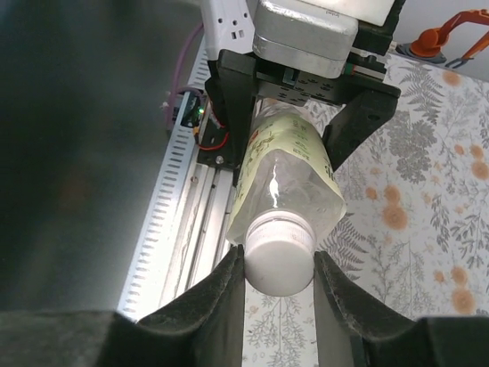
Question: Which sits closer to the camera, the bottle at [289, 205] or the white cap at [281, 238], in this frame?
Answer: the white cap

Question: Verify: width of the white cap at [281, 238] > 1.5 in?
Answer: no

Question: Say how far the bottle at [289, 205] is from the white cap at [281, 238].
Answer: 0.030 m

